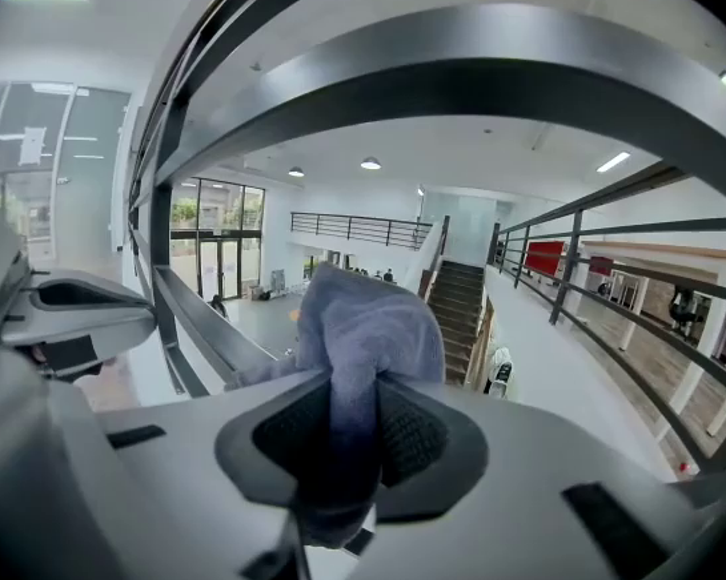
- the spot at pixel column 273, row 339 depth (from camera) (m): 5.46
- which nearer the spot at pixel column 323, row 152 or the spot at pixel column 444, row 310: spot at pixel column 444, row 310
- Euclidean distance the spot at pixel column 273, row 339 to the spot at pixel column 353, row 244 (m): 4.14
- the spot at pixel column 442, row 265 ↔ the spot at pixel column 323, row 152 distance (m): 5.47
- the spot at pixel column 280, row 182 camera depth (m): 6.87
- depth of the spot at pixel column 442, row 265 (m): 5.45
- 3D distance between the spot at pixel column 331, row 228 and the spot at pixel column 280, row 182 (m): 2.77
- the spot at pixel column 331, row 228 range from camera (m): 7.40
